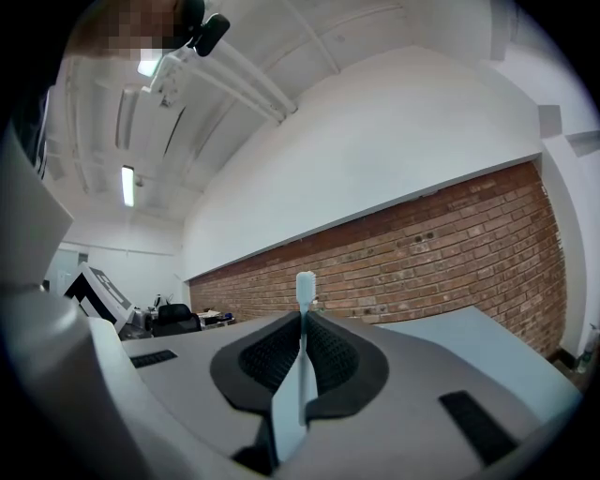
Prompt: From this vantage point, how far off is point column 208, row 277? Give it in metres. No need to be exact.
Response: 2.22 metres

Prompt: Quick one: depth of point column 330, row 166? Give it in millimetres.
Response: 911 millimetres

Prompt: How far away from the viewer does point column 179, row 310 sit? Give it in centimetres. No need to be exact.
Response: 111 centimetres

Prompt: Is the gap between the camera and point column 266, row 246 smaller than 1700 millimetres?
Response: yes

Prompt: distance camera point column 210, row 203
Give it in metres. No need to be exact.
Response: 2.18 metres

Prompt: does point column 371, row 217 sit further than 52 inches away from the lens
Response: no

